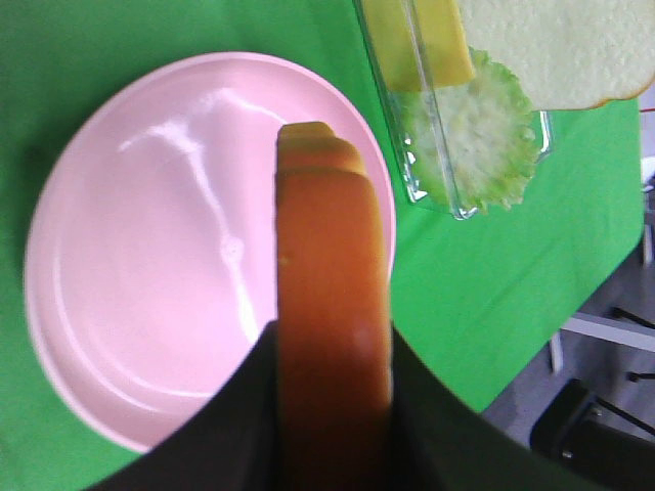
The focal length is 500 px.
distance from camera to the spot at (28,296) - 19.9 cm.
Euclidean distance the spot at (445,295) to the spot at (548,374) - 200.0 cm.
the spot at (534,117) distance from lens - 41.6 cm.
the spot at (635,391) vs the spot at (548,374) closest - The spot at (548,374).
